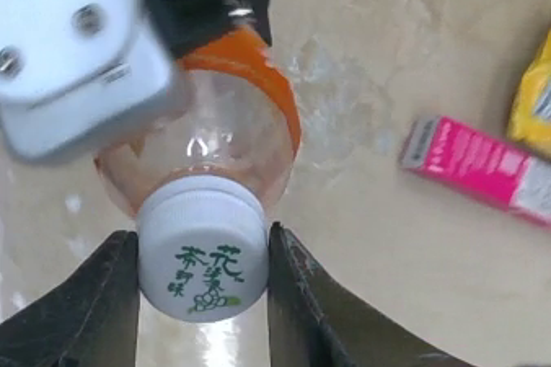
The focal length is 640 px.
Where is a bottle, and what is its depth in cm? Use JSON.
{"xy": [201, 178], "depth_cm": 14.1}
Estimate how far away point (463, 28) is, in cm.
42.9
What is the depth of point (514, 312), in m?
0.443
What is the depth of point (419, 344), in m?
0.082
